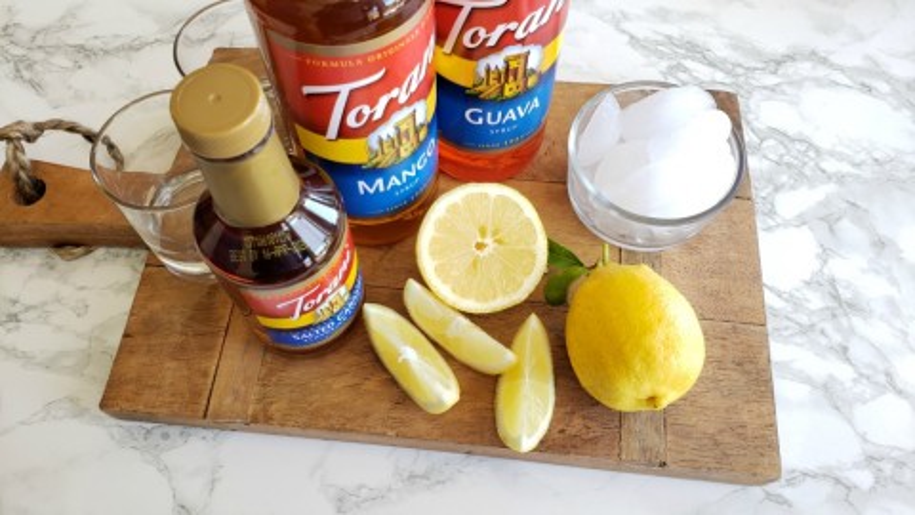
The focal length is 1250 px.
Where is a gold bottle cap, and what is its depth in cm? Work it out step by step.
Location: (235, 145)
Edges: (201, 69), (271, 222)
Size in the image = sqrt((271 - 201)^2 + (222 - 69)^2) = 168 px
Real size ≈ 5.9 cm
Distance = focal length * real size / size in the image = 1250 * 5.9 / 168 = 43.9 cm
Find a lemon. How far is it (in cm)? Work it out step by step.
Location: (633, 338)
Edges: (595, 269), (670, 403)
Size in the image = sqrt((670 - 595)^2 + (403 - 269)^2) = 154 px
Real size ≈ 6.5 cm
Distance = focal length * real size / size in the image = 1250 * 6.5 / 154 = 52.8 cm
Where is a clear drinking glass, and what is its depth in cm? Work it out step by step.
Location: (151, 180)
Edges: (124, 105), (187, 277)
Size in the image = sqrt((187 - 124)^2 + (277 - 105)^2) = 183 px
Real size ≈ 8.9 cm
Distance = focal length * real size / size in the image = 1250 * 8.9 / 183 = 60.8 cm
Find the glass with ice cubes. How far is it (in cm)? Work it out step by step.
Location: (652, 163)
Edges: (569, 193), (738, 134)
Size in the image = sqrt((738 - 569)^2 + (193 - 134)^2) = 179 px
Real size ≈ 8.5 cm
Distance = focal length * real size / size in the image = 1250 * 8.5 / 179 = 59.4 cm
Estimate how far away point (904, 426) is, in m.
0.592
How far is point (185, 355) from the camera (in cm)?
58.4
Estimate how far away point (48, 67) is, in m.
0.722
